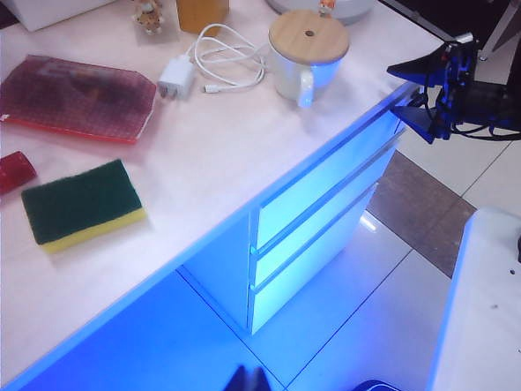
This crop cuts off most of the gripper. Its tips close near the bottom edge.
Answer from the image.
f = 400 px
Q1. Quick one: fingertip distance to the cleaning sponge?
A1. 37.8 centimetres

